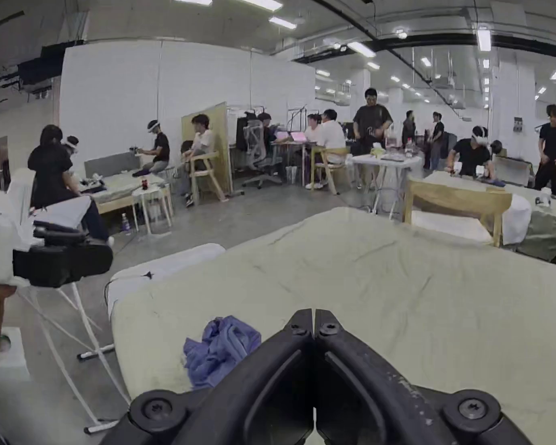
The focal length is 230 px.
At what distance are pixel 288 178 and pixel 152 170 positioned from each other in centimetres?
233.0

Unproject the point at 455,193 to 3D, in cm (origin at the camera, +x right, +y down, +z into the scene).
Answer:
(68.2, -10.8, 69.8)

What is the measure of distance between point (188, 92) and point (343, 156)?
337.6cm

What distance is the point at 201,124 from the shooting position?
115.23 inches

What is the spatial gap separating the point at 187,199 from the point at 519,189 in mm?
4100

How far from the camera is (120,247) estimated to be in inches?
77.84

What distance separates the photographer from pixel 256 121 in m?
3.40

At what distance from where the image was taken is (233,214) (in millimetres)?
2666

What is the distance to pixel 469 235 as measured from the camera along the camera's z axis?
83.3cm

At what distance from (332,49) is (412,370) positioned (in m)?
8.02

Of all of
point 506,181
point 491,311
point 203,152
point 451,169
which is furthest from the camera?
point 506,181

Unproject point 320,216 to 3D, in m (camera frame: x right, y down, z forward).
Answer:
(0.203, -0.031, 1.090)

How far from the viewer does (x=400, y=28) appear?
4268 mm

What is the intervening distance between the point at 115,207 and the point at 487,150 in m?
4.43

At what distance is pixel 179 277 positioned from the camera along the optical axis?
67.6cm

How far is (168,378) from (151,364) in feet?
0.18

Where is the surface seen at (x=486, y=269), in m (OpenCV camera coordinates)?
(0.686, 0.170, 0.535)

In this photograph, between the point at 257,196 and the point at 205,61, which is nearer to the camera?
the point at 257,196

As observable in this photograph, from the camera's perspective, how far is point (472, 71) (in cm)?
418.7

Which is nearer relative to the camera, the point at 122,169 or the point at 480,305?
the point at 480,305

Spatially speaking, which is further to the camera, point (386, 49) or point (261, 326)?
point (386, 49)

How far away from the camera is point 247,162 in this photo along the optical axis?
3.80 metres

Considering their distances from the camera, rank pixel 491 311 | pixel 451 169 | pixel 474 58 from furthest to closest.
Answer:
pixel 474 58 > pixel 451 169 > pixel 491 311
